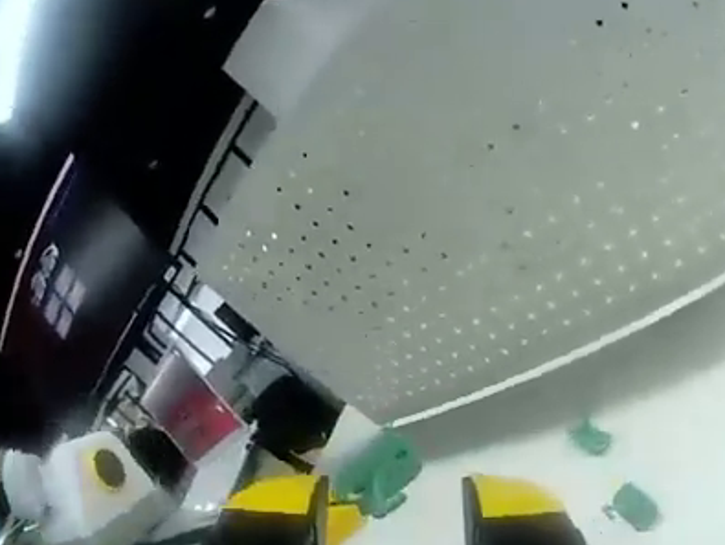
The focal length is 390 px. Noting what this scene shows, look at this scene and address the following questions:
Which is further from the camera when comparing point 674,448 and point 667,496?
point 674,448

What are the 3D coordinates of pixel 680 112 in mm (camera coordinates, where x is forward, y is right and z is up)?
(197, 230, 124)

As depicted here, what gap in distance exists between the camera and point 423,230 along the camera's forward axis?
345 millimetres

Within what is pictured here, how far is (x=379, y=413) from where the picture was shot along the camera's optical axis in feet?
1.799

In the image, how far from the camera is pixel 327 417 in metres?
2.579

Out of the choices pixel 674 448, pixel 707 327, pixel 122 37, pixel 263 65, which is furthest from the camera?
pixel 263 65

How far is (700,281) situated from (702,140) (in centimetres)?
13.5

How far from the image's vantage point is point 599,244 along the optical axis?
0.285 m

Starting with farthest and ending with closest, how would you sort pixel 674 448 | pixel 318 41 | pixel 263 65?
pixel 263 65, pixel 318 41, pixel 674 448

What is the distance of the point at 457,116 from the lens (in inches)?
10.79

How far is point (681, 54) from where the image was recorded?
172 millimetres

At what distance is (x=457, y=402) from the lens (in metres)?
0.468

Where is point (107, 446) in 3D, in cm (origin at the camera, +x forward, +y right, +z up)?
(16.0, -13.9, -9.0)

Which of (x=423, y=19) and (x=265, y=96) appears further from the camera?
(x=265, y=96)

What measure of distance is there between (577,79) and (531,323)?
0.773 feet

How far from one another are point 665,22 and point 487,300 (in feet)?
0.979

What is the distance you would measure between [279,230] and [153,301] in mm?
413

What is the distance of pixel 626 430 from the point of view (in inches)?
9.66

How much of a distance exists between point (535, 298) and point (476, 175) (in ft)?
0.435

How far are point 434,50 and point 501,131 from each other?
80 mm

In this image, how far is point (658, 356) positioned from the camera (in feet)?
0.877

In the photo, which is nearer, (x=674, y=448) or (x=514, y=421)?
(x=674, y=448)

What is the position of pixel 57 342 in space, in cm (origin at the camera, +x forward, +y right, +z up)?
(66.8, -69.5, -14.3)
